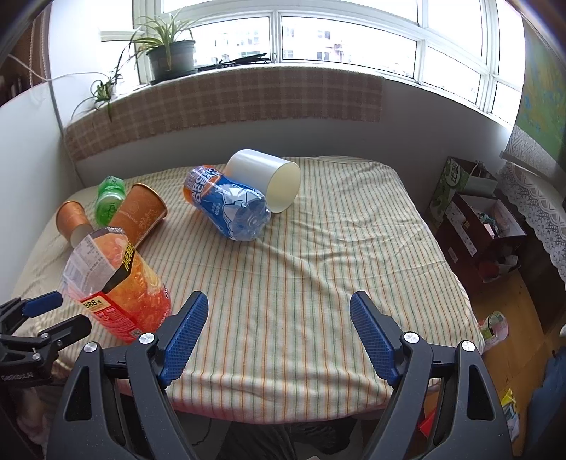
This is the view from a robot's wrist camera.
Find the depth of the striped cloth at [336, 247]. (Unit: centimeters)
25.2 cm

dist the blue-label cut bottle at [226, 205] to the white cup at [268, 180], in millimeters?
62 mm

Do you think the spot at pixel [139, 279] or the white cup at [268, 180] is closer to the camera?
the spot at pixel [139, 279]

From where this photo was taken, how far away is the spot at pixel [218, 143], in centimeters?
48.3 cm

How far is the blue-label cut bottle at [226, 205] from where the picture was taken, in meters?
0.226 m

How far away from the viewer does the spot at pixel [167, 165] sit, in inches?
19.9 in

